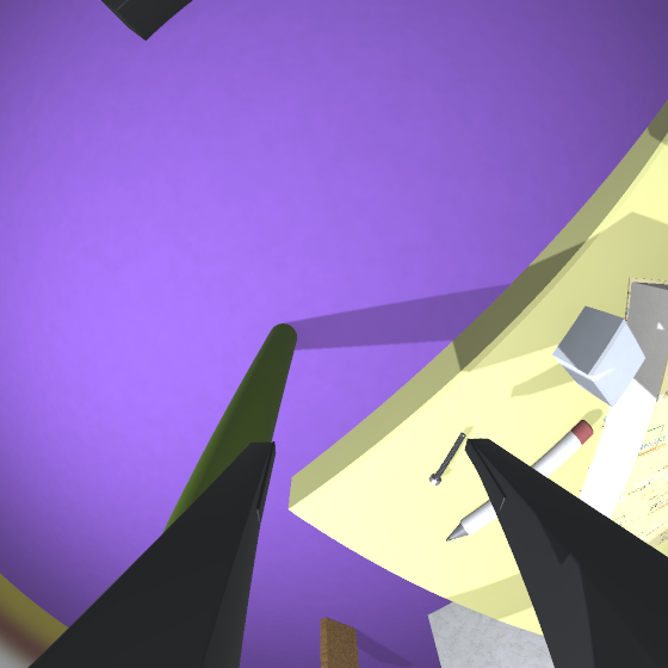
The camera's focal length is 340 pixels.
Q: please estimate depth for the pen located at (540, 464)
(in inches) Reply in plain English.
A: The pen located at (540, 464) sits 5.5 inches from the camera.
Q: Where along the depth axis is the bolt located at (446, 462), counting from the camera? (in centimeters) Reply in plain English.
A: From the viewpoint of this photo, the bolt located at (446, 462) is 13.8 centimeters away.
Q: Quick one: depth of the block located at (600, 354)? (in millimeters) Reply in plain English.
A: From the viewpoint of this photo, the block located at (600, 354) is 103 millimeters away.
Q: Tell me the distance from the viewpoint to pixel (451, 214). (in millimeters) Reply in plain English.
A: From where the picture was taken, pixel (451, 214) is about 988 millimeters away.
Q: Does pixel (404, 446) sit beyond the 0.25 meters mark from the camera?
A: no
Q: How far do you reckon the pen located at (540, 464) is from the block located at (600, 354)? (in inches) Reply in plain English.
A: From the pen located at (540, 464) to the block located at (600, 354) it is 2.6 inches.
